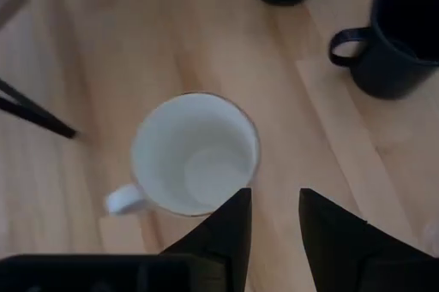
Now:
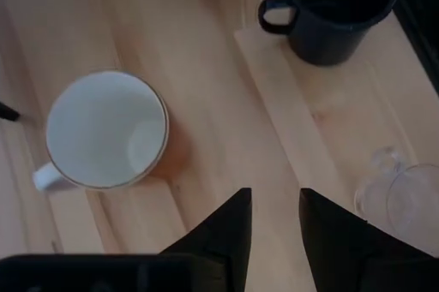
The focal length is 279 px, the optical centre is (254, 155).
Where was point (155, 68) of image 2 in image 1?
[216, 94]
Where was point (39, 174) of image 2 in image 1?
[115, 195]
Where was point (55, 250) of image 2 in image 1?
hidden
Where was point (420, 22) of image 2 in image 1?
out of view
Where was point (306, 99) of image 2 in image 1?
[369, 132]
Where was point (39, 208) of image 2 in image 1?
[87, 231]
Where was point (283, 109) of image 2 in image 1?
[345, 140]
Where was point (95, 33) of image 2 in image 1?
[157, 57]
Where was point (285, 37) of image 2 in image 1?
[348, 69]
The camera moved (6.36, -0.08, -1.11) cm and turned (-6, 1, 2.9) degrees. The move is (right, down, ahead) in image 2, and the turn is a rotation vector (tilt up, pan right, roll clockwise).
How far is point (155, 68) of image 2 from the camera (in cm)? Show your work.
Match in image 1: (216, 94)
Lens distortion: small
With the camera's turn undone = (216, 94) rotated by (6, -1, -2.9) degrees = (206, 65)
Disparity in x = 206 - 155 = 51 px
Pixels from centre = 206 - 254 = -48 px
Depth = (focal length * move right - pixels from centre * move ahead) / disparity = (279 * 6.36 - (-48) * (-1.11)) / 51 = (1774.44 - 53.28) / 51 = 1721.16 / 51 = 33.7 cm
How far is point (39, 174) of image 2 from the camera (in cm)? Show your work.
Match in image 1: (115, 195)
Lens distortion: small
With the camera's turn undone = (115, 195) rotated by (6, -1, -2.9) degrees = (112, 173)
Disparity in x = 112 - 39 = 73 px
Pixels from centre = 112 - 254 = -142 px
Depth = (focal length * move right - pixels from centre * move ahead) / disparity = (279 * 6.36 - (-142) * (-1.11)) / 73 = (1774.44 - 157.62) / 73 = 1616.82 / 73 = 22.1 cm
